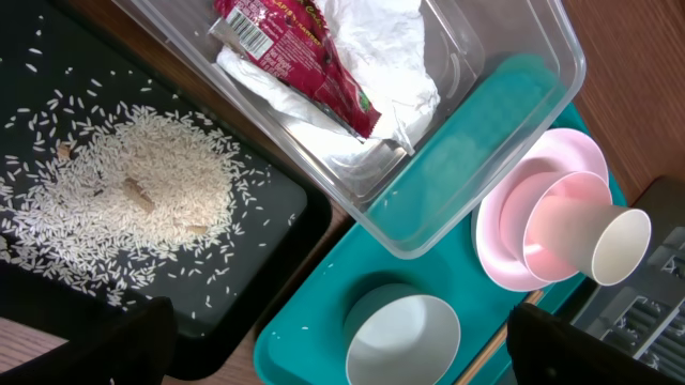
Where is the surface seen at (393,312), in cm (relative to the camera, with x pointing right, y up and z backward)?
(5.2, -12.5, -36.5)

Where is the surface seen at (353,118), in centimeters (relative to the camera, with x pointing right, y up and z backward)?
(0.7, 5.3, -24.1)

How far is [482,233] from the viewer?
14.46 inches

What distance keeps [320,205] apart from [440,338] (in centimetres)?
19.1

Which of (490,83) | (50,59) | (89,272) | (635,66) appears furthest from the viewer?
(635,66)

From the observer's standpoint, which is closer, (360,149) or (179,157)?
(179,157)

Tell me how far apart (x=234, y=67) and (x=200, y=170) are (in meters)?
0.082

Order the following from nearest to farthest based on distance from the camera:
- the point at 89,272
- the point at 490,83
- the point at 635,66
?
the point at 89,272 → the point at 490,83 → the point at 635,66

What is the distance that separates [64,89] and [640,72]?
57.0cm

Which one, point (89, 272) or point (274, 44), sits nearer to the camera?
point (274, 44)

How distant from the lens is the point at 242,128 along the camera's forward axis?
0.902 feet

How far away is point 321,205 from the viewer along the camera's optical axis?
1.025 feet

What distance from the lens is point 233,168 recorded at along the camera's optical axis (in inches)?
10.99

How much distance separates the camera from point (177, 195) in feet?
0.871

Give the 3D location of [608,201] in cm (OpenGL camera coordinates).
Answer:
(27.5, -0.8, -35.8)

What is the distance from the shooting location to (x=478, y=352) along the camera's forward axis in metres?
0.434

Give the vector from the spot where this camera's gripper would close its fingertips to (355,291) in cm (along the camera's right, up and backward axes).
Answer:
(1.3, -6.4, -25.3)

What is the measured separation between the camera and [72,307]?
0.264 metres

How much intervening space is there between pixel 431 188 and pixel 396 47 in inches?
5.30

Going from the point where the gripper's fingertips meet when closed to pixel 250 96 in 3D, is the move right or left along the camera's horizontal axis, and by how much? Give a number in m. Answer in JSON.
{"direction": "left", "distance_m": 0.069}

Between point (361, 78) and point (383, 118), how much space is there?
1.41 inches

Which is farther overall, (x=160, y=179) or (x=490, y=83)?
(x=490, y=83)

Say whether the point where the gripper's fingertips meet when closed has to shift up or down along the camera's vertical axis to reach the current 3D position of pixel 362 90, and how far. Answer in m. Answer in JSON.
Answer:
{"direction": "up", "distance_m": 0.107}

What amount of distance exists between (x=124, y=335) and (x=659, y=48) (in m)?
0.574

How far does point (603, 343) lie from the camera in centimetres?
6.9

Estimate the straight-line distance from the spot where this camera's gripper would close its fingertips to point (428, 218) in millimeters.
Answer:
169

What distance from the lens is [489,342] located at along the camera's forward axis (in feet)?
1.414
